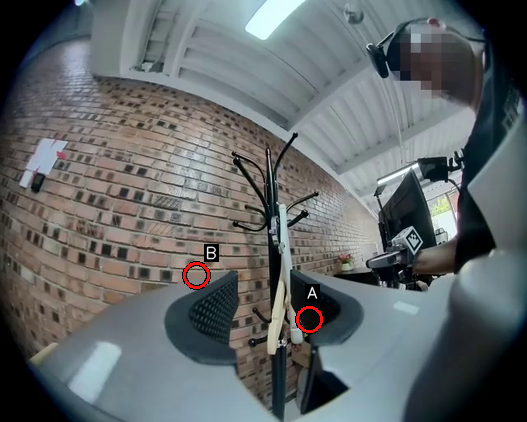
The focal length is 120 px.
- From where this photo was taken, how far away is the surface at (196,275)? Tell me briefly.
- Depth: 45.1 cm.
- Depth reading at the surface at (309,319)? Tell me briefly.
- Roughly 7.6 cm from the viewpoint.
